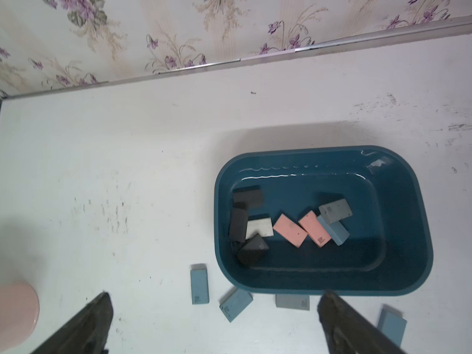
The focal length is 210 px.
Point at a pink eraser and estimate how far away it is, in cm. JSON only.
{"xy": [285, 226], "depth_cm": 30.8}
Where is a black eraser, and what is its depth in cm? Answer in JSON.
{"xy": [239, 216], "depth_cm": 30.9}
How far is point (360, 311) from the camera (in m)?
0.28
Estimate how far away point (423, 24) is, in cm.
37.7
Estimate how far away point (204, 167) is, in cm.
35.7
